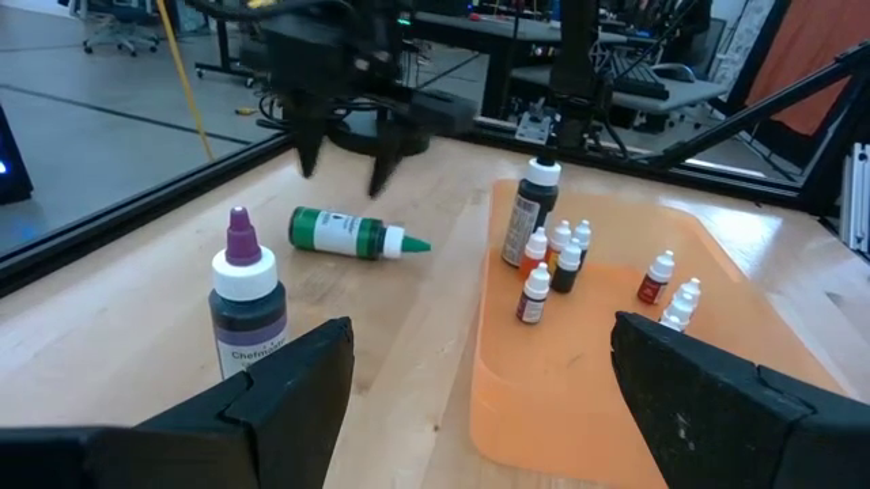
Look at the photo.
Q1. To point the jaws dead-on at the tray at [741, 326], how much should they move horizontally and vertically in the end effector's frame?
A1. Right 201 mm; down 100 mm.

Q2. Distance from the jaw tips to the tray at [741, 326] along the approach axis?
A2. About 172 mm.

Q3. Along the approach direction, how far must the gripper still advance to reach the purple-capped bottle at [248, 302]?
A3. About 86 mm.

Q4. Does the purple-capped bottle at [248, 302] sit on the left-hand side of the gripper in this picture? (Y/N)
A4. Y.

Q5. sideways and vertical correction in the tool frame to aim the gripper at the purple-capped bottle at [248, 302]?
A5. Left 99 mm; down 37 mm.

